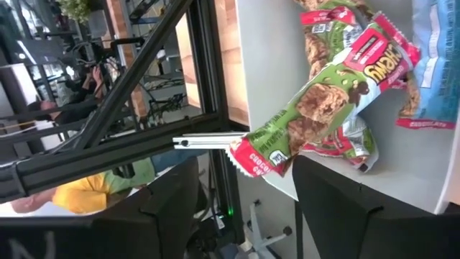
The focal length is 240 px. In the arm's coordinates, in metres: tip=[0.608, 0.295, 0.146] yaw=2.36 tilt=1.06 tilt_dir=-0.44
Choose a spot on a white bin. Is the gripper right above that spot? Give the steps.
White bin: at (402, 173)
Where the gripper would land: (266, 160)
Gap right in the picture ≈ 0.024 m
Gap up in the picture ≈ -0.057 m
Picture right, in the arm's axes = (cos(yaw), sin(yaw)) = (cos(2.36), sin(2.36)) = (-0.710, 0.704)
Picture up, in the arm's axes = (-sin(yaw), cos(yaw)) = (-0.704, -0.710)
Move = gap right * picture right + gap up * picture up = 0.024 * (-0.710, 0.704) + (-0.057) * (-0.704, -0.710) = (0.023, 0.057) m
Target = tip + move = (0.608, 0.295) + (0.023, 0.057) = (0.631, 0.352) m
Length of the move = sqrt(0.023^2 + 0.057^2) = 0.061 m
Lined up (within 0.02 m)? 0.061 >= 0.02, so no
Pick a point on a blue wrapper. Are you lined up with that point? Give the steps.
Blue wrapper: at (438, 64)
Where the gripper would land: (266, 160)
Gap right in the picture ≈ 0.014 m
Gap up in the picture ≈ 0.032 m
Picture right, in the arm's axes = (cos(yaw), sin(yaw)) = (cos(2.36), sin(2.36)) = (-0.710, 0.704)
Picture up, in the arm's axes = (-sin(yaw), cos(yaw)) = (-0.704, -0.710)
Move = gap right * picture right + gap up * picture up = 0.014 * (-0.710, 0.704) + 0.032 * (-0.704, -0.710) = (-0.032, -0.013) m
Target = tip + move = (0.608, 0.295) + (-0.032, -0.013) = (0.576, 0.282) m
Length of the move = sqrt((-0.032)^2 + (-0.013)^2) = 0.035 m
Lined up (within 0.02 m)? 0.035 >= 0.02, so no
